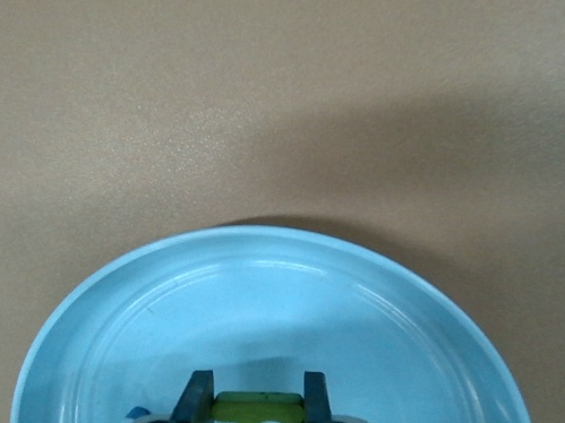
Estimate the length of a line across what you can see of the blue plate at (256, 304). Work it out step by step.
Actual size ≈ 16.7 cm
Edge pixels: (40, 332), (512, 379)
Size in pixels = √((512 − 40)² + (379 − 332)²) = 474 px
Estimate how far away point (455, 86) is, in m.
0.15
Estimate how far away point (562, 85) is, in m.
0.15
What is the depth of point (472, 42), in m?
0.15
